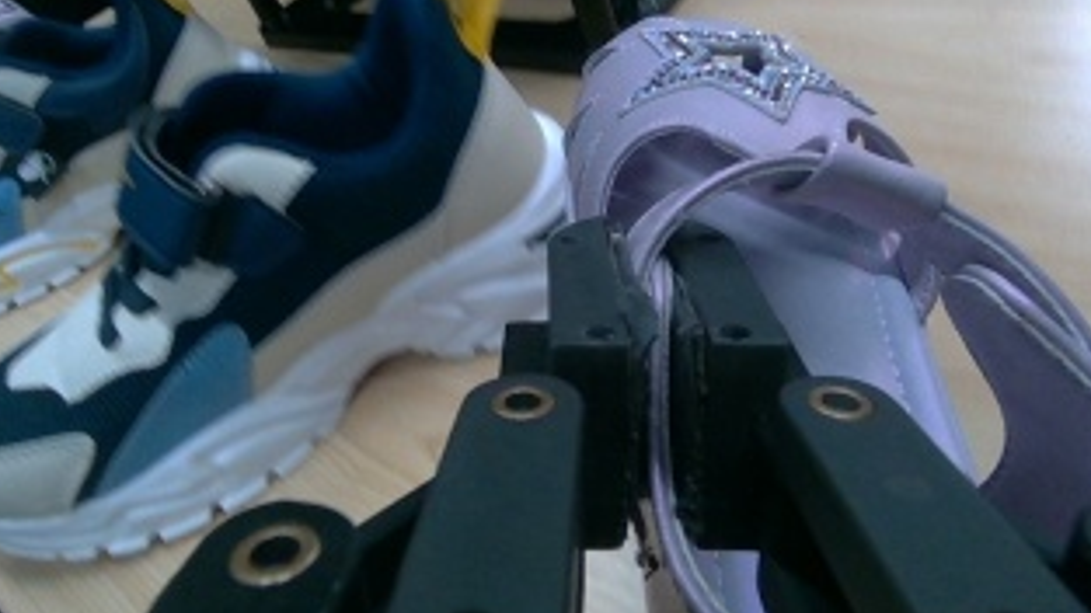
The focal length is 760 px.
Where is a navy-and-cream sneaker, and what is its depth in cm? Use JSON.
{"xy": [343, 196], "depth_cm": 20.0}
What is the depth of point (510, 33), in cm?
38.3
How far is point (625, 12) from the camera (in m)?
0.364
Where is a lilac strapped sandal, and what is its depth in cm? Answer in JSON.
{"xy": [723, 141], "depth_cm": 11.0}
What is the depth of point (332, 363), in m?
0.232
